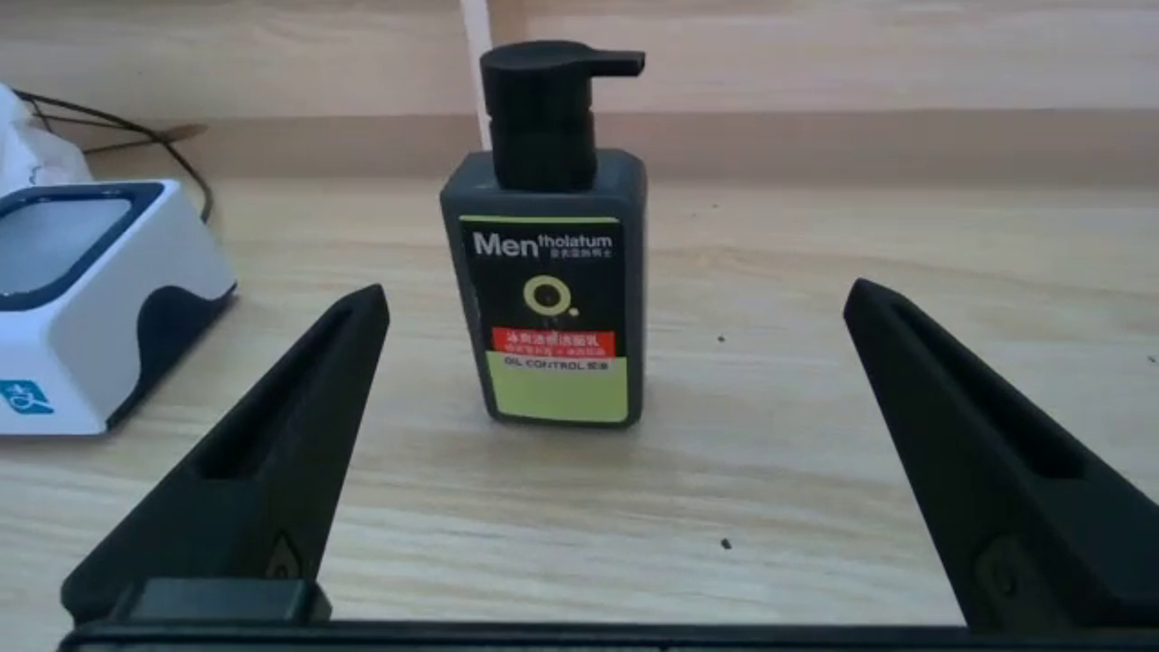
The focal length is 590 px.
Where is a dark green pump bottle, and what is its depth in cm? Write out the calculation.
Location: (542, 272)
Edges: (543, 42), (543, 422)
Span in the image = 422 - 42 = 380 px
Actual span ≈ 14.0 cm
Depth = focal length * actual span / span in the image = 590 * 14.0 / 380 = 21.7 cm
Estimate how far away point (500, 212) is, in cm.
18.9
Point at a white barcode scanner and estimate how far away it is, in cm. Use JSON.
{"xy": [82, 310], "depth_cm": 24.4}
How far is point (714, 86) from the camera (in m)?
0.494
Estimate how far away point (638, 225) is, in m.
0.188
